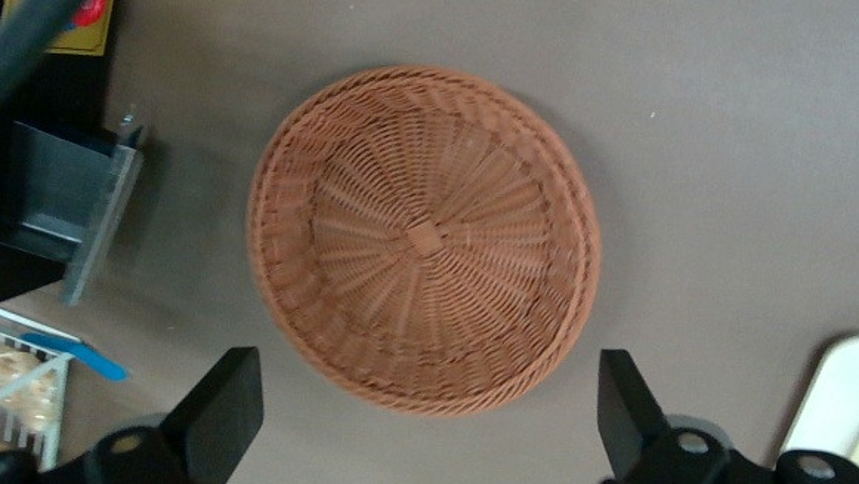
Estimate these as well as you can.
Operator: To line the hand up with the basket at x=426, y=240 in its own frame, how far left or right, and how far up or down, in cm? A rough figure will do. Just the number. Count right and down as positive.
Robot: [-3, 6]
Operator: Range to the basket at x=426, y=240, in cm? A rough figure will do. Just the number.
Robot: 50
